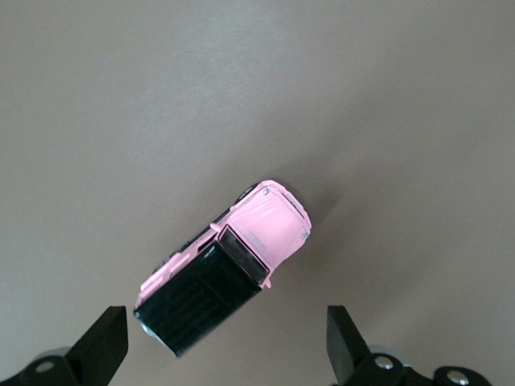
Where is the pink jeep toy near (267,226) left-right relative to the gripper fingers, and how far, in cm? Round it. 2 to the right
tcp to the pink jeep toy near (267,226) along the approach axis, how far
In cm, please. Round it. 6
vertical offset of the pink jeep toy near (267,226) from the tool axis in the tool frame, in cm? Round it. 3 up
